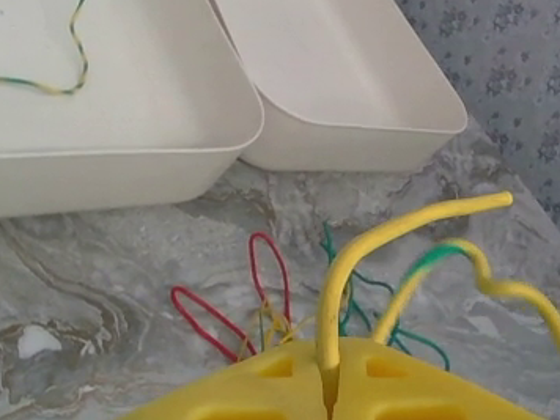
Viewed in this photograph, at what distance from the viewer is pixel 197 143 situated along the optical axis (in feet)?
1.576

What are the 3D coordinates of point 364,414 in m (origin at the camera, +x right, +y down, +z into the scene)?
(0.009, 0.023, 0.071)

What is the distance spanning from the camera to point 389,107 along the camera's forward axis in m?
0.657

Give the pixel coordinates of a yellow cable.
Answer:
(334, 301)

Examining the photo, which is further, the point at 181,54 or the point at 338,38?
the point at 338,38

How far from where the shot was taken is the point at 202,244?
43.9 centimetres

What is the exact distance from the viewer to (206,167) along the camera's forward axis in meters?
0.402

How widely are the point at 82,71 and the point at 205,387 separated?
437 mm

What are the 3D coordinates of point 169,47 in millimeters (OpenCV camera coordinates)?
(-93, -135, 511)

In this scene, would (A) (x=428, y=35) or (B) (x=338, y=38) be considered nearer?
(B) (x=338, y=38)

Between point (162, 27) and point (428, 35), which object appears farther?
point (428, 35)

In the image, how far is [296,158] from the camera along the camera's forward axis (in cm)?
50.0

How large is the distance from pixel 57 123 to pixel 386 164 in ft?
0.941

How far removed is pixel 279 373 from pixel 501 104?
31.71 inches

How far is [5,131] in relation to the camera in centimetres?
40.7

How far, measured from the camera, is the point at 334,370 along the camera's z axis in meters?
0.082

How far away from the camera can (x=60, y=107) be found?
44.1cm

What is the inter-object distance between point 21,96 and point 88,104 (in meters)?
0.046
